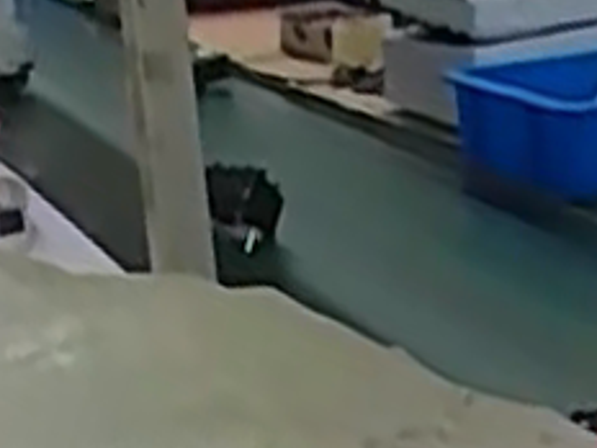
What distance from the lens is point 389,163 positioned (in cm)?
219.1

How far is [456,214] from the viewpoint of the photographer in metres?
1.853

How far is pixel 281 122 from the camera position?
9.072 feet

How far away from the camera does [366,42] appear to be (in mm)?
2772

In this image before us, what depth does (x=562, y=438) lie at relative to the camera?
26.27 inches

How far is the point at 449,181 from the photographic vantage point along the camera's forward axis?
188.9cm

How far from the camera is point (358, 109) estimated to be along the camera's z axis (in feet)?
8.130

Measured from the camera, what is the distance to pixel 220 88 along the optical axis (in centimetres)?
291.2

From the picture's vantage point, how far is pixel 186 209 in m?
1.330
